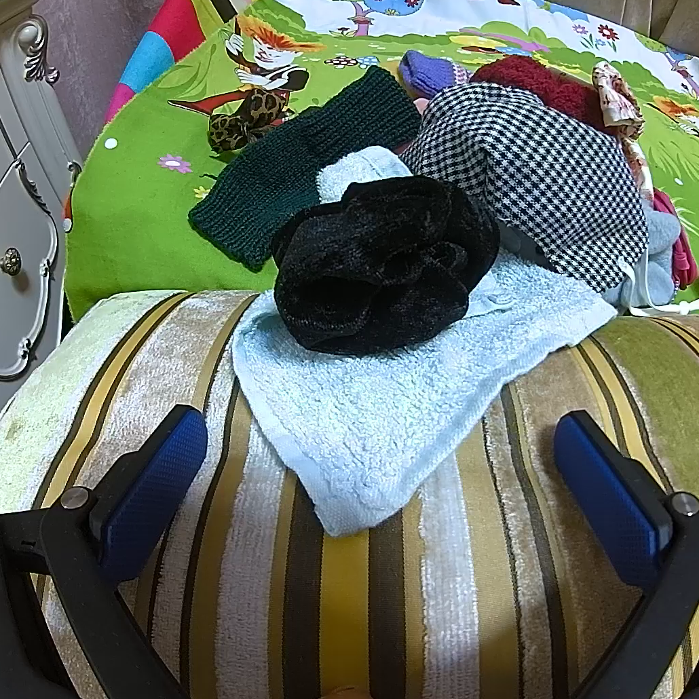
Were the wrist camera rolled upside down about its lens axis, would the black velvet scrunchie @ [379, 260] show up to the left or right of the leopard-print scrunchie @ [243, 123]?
left

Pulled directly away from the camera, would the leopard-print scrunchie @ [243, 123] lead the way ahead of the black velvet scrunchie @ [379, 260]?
yes

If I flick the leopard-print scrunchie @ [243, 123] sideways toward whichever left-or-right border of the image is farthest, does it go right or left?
right

